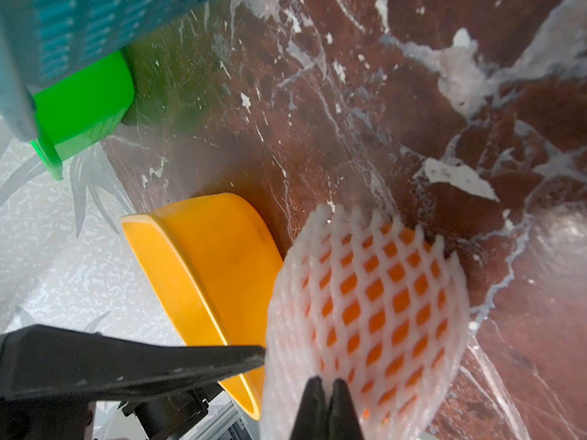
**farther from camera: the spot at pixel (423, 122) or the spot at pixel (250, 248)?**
the spot at pixel (250, 248)

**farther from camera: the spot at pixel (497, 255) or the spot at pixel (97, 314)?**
the spot at pixel (97, 314)

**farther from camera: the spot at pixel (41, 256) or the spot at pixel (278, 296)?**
the spot at pixel (41, 256)

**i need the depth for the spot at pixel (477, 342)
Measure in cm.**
13.6cm

